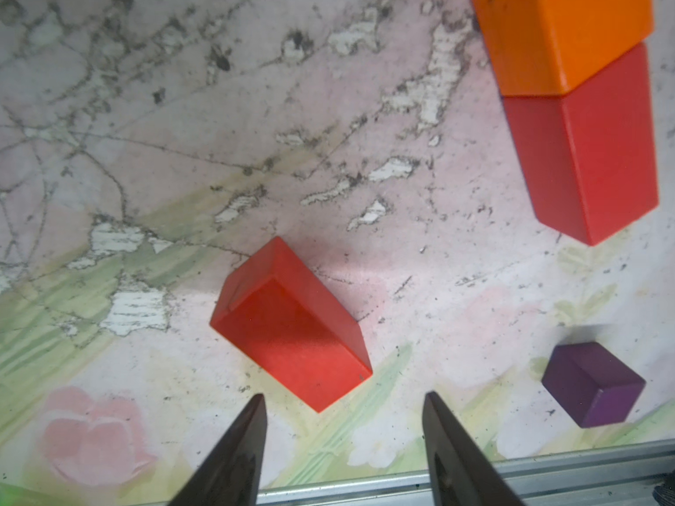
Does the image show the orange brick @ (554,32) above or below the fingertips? above
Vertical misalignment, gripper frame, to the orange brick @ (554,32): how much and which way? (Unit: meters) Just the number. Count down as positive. -0.10
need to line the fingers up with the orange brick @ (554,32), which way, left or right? right
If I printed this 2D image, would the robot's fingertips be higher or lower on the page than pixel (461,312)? lower
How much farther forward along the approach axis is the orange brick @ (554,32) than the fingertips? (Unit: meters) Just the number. 0.03
